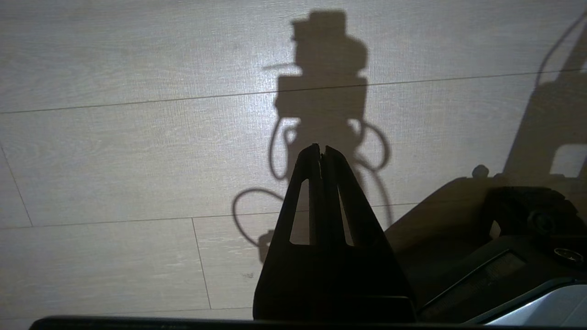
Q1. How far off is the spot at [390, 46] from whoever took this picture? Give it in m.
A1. ~0.420m

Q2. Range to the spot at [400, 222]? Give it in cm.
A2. ~50.6cm

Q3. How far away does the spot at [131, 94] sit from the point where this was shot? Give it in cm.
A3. ~44.5cm

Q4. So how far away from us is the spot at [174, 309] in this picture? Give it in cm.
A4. ~57.2cm

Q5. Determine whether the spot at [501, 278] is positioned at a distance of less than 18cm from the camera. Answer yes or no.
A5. no

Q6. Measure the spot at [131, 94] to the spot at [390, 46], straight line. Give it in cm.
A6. ~38.6cm

